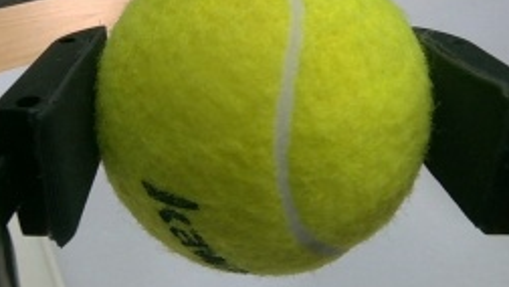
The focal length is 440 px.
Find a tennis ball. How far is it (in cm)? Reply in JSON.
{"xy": [265, 83], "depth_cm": 5.8}
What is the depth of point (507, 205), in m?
0.08
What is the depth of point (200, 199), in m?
0.06
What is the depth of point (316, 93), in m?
0.06
